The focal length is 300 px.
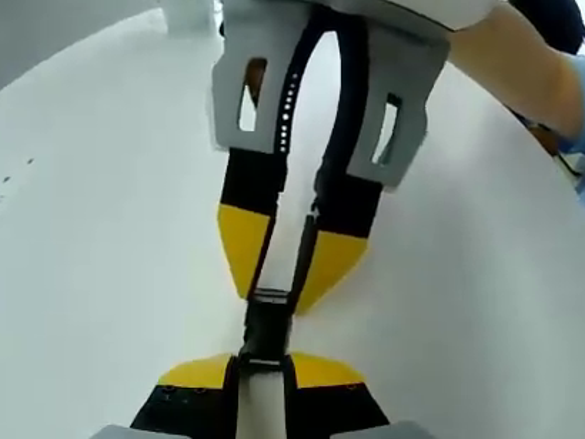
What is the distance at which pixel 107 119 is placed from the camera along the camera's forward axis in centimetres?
27.8

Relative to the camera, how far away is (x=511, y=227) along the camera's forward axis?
0.186 m

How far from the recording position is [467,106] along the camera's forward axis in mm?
332

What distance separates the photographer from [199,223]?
17.8 centimetres

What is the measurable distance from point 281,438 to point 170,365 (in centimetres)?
6.0

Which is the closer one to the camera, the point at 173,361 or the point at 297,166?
the point at 173,361

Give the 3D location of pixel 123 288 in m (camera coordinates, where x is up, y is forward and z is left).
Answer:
(-0.039, 0.143, 0.091)

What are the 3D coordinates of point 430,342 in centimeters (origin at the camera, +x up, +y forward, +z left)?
(-6.1, 13.1, -7.0)

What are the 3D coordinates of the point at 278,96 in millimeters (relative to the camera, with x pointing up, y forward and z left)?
(38, 89, 3)

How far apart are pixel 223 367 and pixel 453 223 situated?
170mm

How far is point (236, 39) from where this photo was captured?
0.262 ft

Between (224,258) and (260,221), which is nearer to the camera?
(260,221)

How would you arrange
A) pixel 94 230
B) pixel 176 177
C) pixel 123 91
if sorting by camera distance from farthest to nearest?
pixel 123 91 → pixel 176 177 → pixel 94 230

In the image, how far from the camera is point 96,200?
0.620 feet

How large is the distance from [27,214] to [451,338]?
0.307 meters

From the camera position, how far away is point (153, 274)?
151 mm

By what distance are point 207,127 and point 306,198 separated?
0.126 metres

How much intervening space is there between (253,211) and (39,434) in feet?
0.508

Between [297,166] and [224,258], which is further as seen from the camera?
[297,166]

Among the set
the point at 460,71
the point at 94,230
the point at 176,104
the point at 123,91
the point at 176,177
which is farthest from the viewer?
the point at 460,71

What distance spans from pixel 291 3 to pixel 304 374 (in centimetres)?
11.3

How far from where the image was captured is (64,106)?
0.322 m

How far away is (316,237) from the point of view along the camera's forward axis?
10.8 centimetres
